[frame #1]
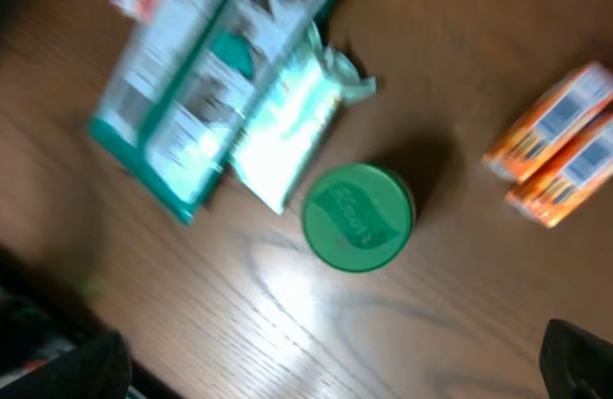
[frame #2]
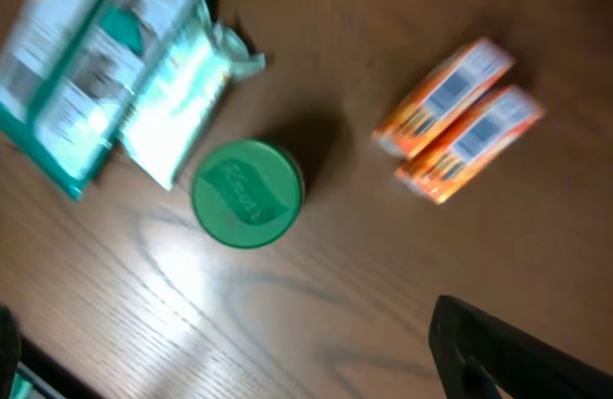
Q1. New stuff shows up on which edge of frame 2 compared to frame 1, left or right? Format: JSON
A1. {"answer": "right"}

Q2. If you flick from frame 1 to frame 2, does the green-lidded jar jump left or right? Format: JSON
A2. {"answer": "left"}

